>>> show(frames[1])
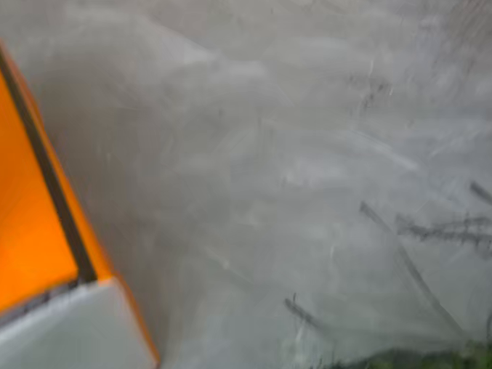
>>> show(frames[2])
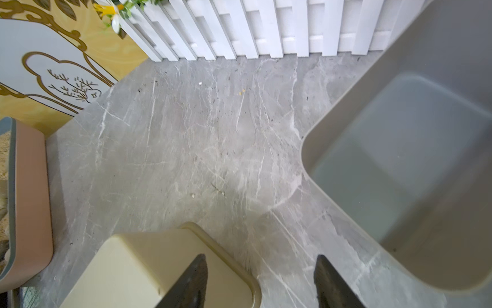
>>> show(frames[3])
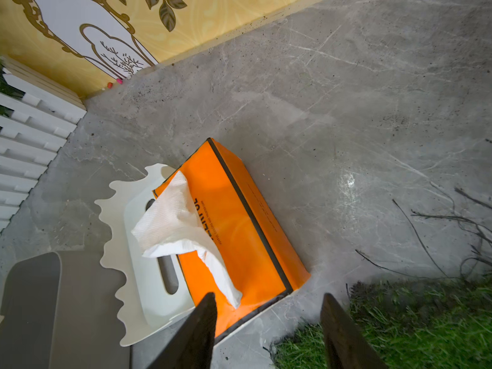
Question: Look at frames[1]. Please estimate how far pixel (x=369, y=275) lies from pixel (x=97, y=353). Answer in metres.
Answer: 0.117

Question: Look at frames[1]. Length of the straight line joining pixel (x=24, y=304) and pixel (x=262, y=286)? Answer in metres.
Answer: 0.108

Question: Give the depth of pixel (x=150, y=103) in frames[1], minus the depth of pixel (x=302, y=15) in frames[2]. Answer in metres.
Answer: 0.061

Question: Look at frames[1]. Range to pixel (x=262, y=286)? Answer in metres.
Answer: 0.220

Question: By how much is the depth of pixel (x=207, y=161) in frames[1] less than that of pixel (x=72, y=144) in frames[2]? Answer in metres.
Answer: 0.096

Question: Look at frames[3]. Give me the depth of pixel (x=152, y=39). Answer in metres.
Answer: 0.426

